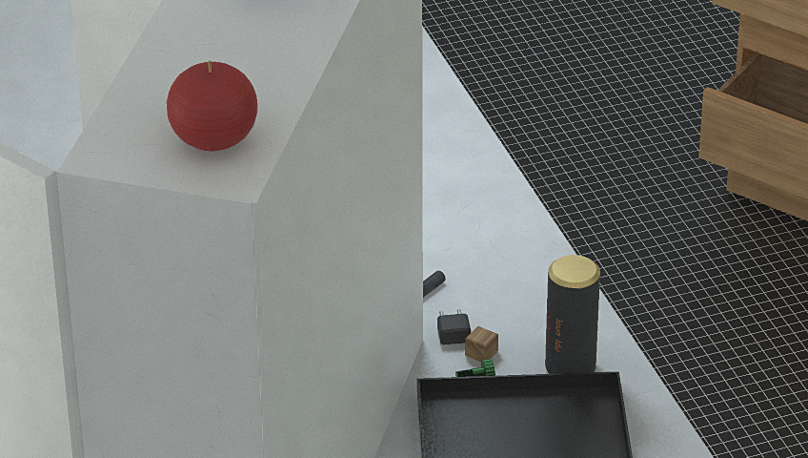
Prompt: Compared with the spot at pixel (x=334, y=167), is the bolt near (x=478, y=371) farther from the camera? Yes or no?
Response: Yes

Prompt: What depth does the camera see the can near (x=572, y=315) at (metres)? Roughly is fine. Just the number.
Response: 3.0

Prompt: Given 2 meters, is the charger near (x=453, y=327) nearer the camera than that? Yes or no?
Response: No

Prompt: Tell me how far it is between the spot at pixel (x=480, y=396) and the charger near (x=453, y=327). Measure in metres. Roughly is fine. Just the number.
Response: 0.1

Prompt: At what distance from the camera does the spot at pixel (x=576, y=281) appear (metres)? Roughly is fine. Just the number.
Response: 3.0

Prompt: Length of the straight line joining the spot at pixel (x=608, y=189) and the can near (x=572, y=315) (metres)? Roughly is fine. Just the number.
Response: 1.9

